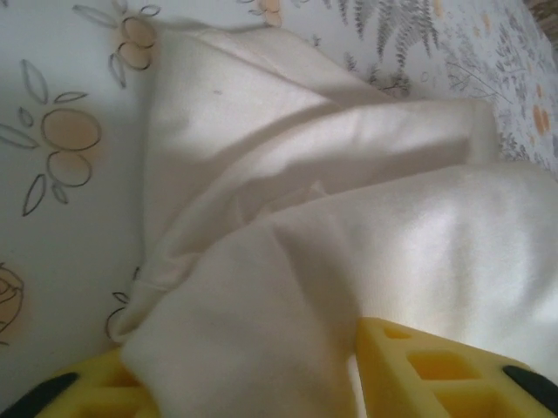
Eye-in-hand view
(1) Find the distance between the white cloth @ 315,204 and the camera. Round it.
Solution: The distance between the lens and the white cloth @ 315,204 is 9 cm.
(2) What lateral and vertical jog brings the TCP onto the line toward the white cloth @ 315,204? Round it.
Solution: The horizontal and vertical correction to target the white cloth @ 315,204 is 1 cm to the right and 3 cm up.
